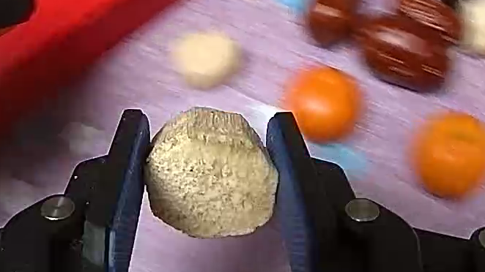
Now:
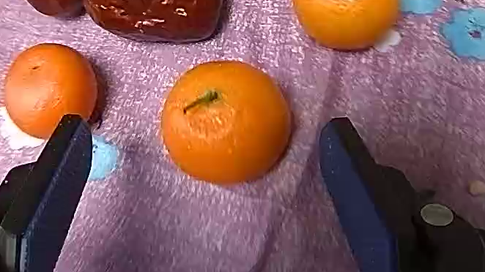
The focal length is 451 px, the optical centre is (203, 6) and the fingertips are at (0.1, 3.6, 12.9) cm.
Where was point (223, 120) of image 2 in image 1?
[468, 153]
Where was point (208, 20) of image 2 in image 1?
[440, 80]
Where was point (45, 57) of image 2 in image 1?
[334, 77]
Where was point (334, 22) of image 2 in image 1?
out of view
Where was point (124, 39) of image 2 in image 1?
[376, 77]
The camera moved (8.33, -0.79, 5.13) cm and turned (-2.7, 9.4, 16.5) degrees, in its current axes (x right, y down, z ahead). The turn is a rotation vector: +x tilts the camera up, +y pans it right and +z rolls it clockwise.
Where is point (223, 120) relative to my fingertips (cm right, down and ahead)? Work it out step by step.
In image 1: (468, 153)
Lens distortion: too large to triangulate
Estimated depth ≈ 11.3 cm
Right of the camera = (x − centre x) × depth ÷ focal length = (223 − 203) × 11.3 ÷ 451 = 0.5 cm
Down from the camera = (y − centre y) × depth ÷ focal length = (120 − 6) × 11.3 ÷ 451 = 2.9 cm
From the fingertips = (right, down, depth) − fingertips = (0.5, 2.9, 11.3) − (0.1, 3.6, 12.9) = (0.4, -0.7, -1.6) cm
Would the fingertips close on that exact spot? maybe
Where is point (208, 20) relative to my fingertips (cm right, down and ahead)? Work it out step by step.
In image 1: (440, 80)
Lens distortion: too large to triangulate
Estimated depth ≈ 15.4 cm
Right of the camera = (x − centre x) × depth ÷ focal length = (208 − 203) × 15.4 ÷ 451 = 0.2 cm
Down from the camera = (y − centre y) × depth ÷ focal length = (20 − 6) × 15.4 ÷ 451 = 0.5 cm
From the fingertips = (right, down, depth) − fingertips = (0.2, 0.5, 15.4) − (0.1, 3.6, 12.9) = (0.1, -3.1, 2.5) cm
Would the fingertips close on that exact spot? no
